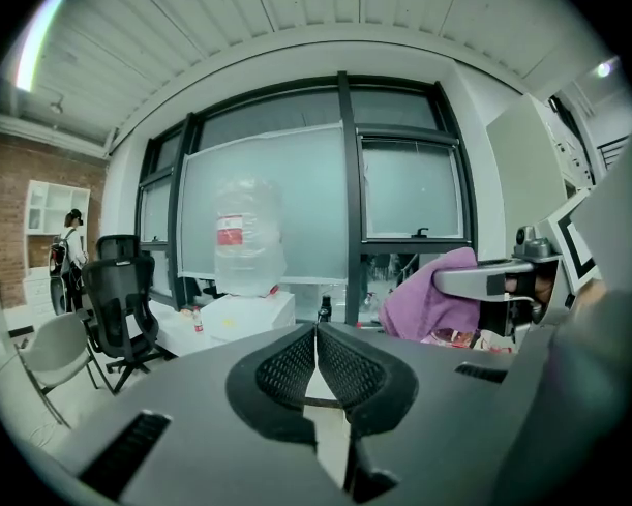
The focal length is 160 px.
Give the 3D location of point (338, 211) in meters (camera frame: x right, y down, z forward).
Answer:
(0.158, -0.286, 1.050)

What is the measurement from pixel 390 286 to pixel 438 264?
3.693 feet

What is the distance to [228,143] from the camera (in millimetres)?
1123

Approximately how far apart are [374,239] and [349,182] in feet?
1.33

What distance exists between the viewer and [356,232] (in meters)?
0.96

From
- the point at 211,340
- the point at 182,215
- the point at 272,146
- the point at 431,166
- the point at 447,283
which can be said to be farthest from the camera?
the point at 182,215

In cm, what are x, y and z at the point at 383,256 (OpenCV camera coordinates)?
(50.6, 2.5, 112.5)

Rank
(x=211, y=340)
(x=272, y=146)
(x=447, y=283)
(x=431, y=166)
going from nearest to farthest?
(x=447, y=283) < (x=211, y=340) < (x=431, y=166) < (x=272, y=146)

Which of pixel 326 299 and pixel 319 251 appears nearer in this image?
pixel 319 251

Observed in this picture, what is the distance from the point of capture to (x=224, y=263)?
0.48 meters

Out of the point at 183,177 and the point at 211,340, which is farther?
the point at 183,177

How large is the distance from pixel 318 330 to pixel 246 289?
478 millimetres

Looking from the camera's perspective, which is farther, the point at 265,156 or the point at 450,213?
the point at 265,156

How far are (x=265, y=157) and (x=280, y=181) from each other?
0.27 metres

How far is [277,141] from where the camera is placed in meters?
1.07

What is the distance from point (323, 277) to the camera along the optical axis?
3.616ft

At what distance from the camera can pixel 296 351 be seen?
84 millimetres

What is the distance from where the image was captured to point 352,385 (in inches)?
2.77

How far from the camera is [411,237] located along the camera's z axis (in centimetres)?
95.1

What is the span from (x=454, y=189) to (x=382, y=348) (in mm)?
1400

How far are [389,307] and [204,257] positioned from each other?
1.53 metres

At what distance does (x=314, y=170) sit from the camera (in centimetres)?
104.9

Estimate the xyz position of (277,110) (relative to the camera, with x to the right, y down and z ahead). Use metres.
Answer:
(-0.345, -1.299, 1.089)
